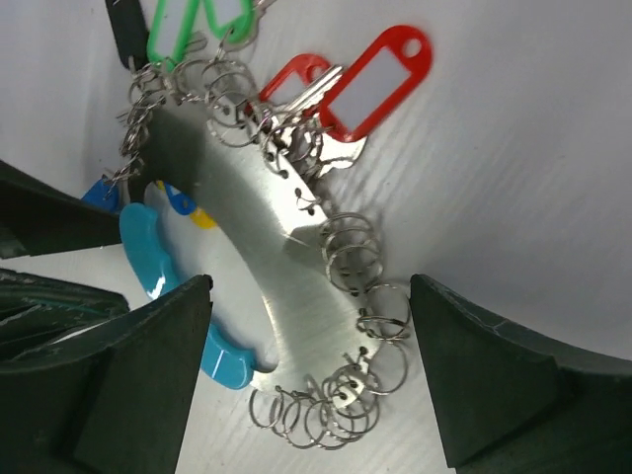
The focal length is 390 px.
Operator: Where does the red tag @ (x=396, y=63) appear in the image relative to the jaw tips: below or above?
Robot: above
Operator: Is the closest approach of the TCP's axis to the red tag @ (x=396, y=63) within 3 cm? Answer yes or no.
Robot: no
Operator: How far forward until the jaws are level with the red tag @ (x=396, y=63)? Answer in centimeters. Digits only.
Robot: 5.3
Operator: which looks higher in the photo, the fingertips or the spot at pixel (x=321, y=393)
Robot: the fingertips
